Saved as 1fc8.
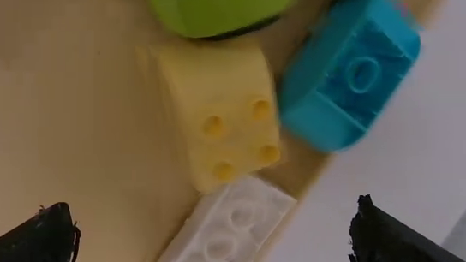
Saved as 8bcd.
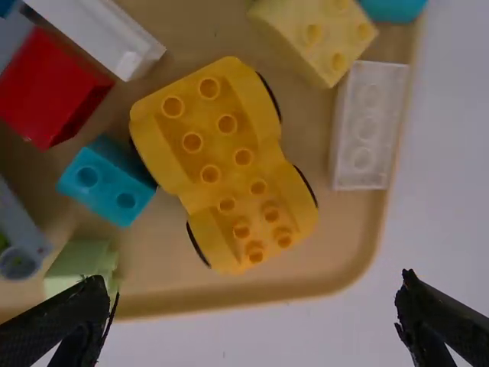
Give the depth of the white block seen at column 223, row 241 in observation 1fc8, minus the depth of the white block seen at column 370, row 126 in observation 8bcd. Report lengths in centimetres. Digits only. -2.3
